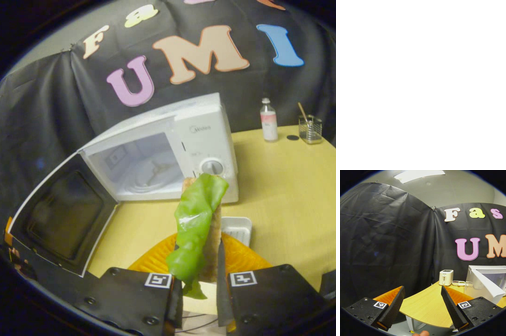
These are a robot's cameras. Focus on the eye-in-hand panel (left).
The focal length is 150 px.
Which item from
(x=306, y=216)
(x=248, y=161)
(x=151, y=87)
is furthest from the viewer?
(x=151, y=87)

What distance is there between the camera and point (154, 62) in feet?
1.76

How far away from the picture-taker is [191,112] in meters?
0.23

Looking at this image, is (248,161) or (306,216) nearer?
(306,216)

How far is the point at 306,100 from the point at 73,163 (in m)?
0.95

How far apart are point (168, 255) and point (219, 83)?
2.267ft

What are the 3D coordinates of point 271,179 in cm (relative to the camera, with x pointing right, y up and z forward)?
(28.2, -3.4, 34.1)

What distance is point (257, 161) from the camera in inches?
17.05

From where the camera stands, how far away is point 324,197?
0.20 m

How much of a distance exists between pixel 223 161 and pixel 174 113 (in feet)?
0.45

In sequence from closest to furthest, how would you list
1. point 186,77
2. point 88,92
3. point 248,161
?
point 248,161
point 186,77
point 88,92

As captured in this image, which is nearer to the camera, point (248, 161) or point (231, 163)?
point (231, 163)

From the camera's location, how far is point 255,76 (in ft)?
1.45

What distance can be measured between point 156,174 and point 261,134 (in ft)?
1.68

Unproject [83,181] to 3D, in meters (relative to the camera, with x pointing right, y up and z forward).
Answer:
(-0.257, -0.042, 0.400)

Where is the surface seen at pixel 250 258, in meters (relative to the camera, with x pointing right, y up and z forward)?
(0.053, -0.073, 0.074)

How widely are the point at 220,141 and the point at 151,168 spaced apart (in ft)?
1.20

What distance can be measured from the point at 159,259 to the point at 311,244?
28.5cm

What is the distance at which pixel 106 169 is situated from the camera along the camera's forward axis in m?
0.47

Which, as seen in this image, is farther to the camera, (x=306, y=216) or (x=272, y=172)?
(x=272, y=172)

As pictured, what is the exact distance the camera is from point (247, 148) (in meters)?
0.52

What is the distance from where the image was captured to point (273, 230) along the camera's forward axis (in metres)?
0.22

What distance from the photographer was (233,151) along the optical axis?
273 millimetres
